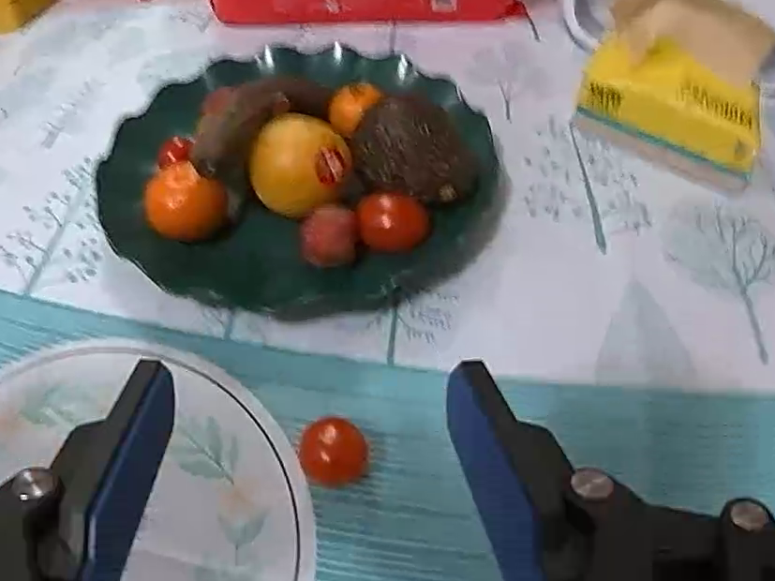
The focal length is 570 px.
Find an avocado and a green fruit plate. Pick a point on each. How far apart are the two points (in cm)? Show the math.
Avocado: at (409, 145), depth ~ 29.0 cm
Green fruit plate: at (252, 268), depth ~ 29.7 cm
Difference across the image ~ 10.3 cm
Depth difference = 29.7 - 29.0 = 0.7 cm
Total distance = sqrt(difference across the image**2 + depth difference**2) = sqrt(10.3**2 + 0.7**2) = 10.3 cm
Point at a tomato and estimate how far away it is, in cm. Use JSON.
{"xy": [335, 450], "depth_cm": 20.8}
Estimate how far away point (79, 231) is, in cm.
33.5
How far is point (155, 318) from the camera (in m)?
0.287
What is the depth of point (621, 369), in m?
0.242
